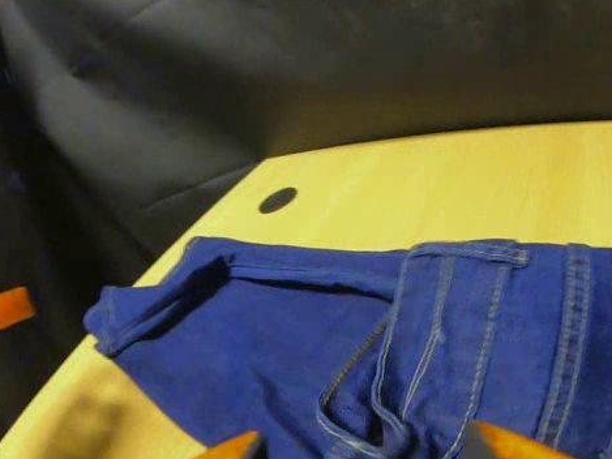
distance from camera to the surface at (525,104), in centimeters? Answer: Roughly 41.8 cm from the viewpoint.
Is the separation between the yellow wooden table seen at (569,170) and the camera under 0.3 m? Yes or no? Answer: no
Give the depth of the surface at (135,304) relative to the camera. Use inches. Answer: About 14.2 in from the camera.
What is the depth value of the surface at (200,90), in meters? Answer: Around 0.598 m.
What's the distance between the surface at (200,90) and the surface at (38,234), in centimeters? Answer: My estimate is 43.7 cm.
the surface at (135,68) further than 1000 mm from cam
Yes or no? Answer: no
